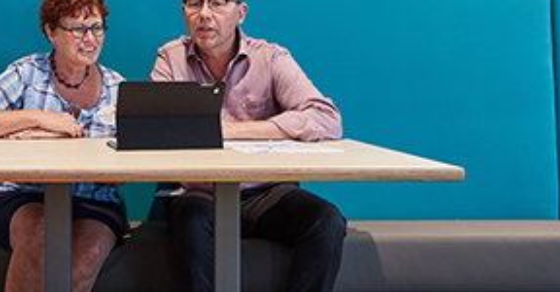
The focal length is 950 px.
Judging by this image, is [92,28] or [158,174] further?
[92,28]

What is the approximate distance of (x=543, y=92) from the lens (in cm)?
329

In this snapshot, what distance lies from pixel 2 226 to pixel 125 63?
91 centimetres

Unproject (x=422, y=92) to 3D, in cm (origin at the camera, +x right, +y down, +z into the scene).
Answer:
(48, -18, 325)

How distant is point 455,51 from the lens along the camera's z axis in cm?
328

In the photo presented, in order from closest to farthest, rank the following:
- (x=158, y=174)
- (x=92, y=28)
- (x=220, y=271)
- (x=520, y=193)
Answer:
(x=158, y=174) → (x=220, y=271) → (x=92, y=28) → (x=520, y=193)

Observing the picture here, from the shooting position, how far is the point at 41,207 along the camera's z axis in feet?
7.77

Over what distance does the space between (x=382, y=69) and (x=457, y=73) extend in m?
0.26

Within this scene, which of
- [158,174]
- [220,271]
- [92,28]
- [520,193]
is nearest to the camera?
[158,174]

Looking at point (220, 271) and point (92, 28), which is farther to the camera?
point (92, 28)

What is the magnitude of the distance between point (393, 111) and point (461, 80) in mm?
255

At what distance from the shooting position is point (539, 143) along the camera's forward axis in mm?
3265

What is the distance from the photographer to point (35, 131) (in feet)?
7.68

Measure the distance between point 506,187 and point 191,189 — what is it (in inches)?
46.8

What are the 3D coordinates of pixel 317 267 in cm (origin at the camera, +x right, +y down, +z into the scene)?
(9, 30, 233)

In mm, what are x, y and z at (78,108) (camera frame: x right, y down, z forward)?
(-558, -105, 2618)

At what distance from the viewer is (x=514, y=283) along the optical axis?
8.67 ft

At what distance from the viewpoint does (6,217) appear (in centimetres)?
244

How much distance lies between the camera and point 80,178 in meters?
1.53

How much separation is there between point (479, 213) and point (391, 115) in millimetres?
438

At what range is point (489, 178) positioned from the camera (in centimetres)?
324

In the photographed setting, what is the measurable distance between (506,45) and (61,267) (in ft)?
6.29

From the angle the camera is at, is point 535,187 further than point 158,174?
Yes
